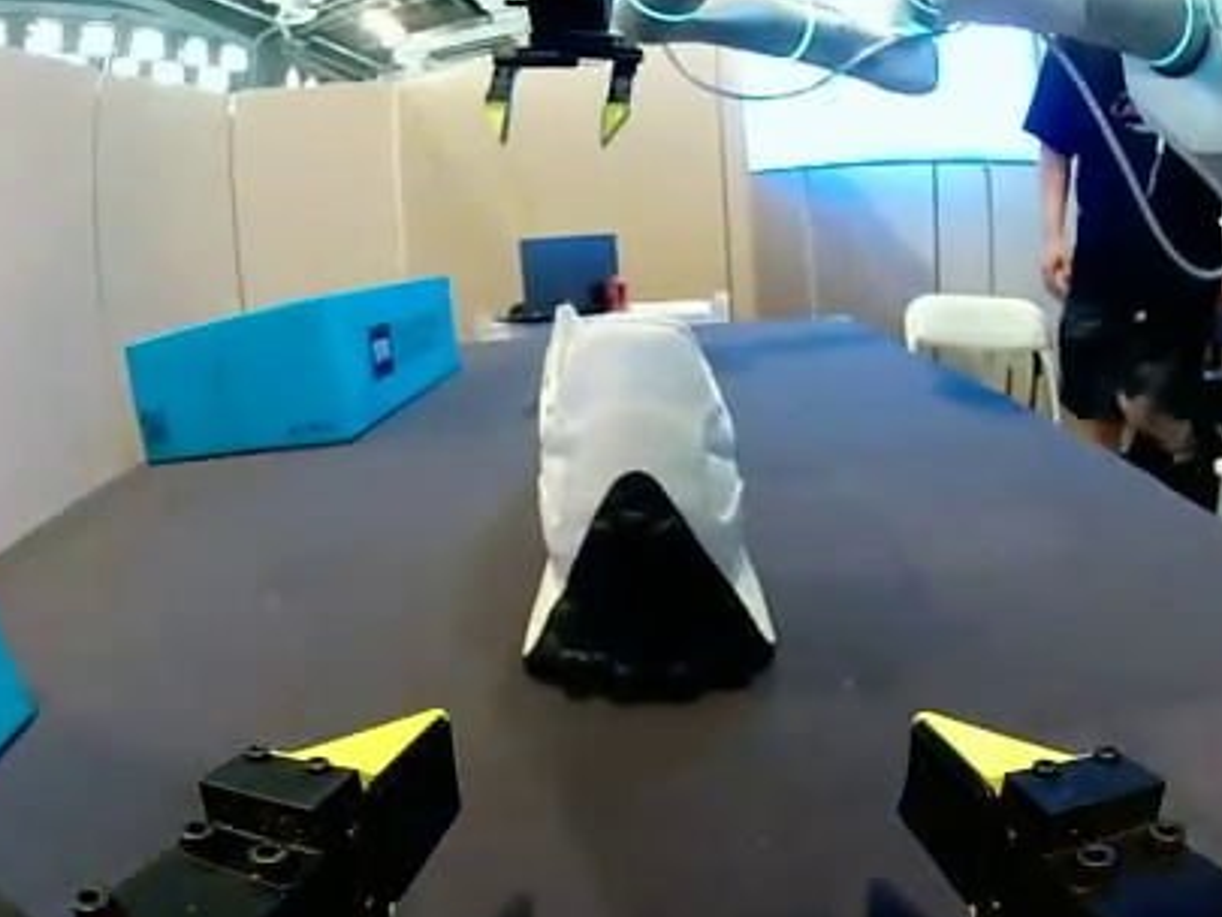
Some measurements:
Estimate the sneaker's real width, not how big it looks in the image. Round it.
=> around 3 in
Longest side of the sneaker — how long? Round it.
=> around 5 in
